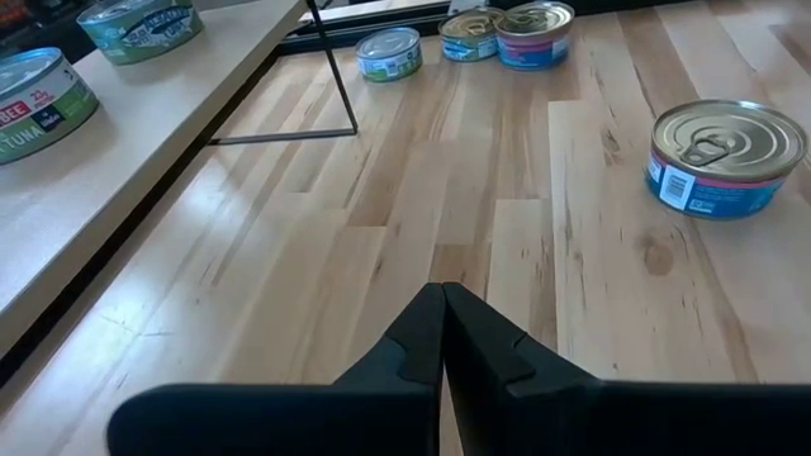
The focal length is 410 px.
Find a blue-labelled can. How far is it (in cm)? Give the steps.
Location: (534, 27)
Edges: (497, 35), (567, 35)
Apparent span = 567 - 497 = 70 px
Physical span ≈ 7.5 cm
Distance = focal length * physical span / apparent span = 410 * 7.5 / 70 = 43.9 cm
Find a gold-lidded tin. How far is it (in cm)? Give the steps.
Location: (469, 27)
Edges: (442, 41), (494, 30)
Apparent span = sqrt((494 - 442)^2 + (41 - 30)^2) = 53 px
Physical span ≈ 6.5 cm
Distance = focal length * physical span / apparent span = 410 * 6.5 / 53 = 50.3 cm
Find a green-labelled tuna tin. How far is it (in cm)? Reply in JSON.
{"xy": [136, 29], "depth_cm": 30.8}
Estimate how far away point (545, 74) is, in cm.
45.7
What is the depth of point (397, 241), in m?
0.332
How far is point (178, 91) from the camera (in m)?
0.258
